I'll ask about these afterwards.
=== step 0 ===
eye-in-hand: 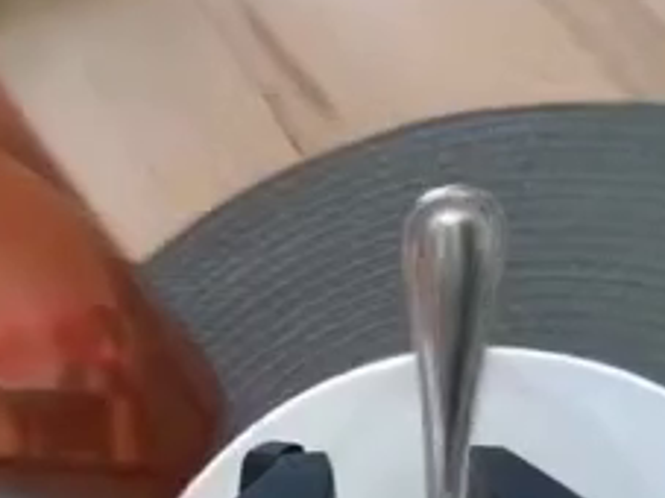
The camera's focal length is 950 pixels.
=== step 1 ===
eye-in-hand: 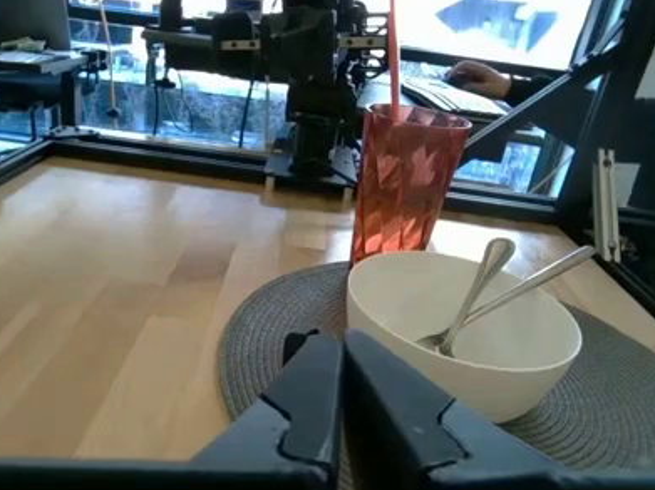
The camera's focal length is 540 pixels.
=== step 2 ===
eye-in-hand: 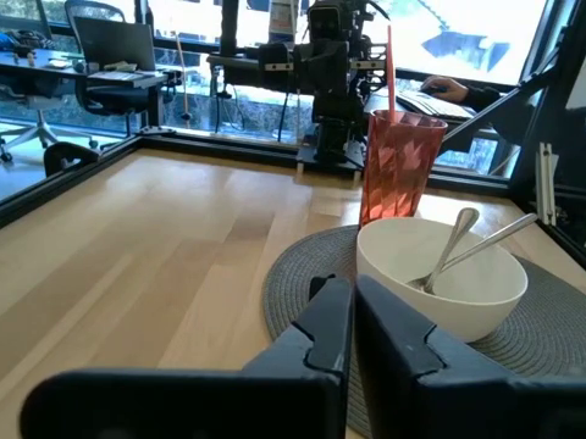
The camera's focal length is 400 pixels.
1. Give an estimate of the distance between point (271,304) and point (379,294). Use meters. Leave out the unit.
0.294
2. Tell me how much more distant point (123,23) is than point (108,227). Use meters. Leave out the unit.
1.426
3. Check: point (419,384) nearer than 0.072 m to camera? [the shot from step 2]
yep
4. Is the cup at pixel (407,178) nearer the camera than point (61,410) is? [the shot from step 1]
nope
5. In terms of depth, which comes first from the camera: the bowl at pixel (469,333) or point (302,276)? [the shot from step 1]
bowl at pixel (469,333)
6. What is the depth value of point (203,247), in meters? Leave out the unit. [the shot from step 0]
0.287
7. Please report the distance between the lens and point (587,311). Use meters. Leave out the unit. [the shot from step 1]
0.543
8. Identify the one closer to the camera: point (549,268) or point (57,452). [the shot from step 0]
point (57,452)
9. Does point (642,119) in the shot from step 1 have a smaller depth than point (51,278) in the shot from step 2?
nope
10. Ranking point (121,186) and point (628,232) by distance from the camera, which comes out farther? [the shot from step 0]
point (121,186)
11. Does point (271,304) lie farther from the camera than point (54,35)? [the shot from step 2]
nope
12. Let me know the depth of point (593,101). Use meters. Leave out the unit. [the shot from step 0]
0.276
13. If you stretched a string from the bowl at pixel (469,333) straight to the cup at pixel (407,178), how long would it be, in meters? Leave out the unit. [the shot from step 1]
0.142
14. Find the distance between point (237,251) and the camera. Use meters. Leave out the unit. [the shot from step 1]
0.539
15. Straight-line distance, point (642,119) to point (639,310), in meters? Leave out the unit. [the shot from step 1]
0.266
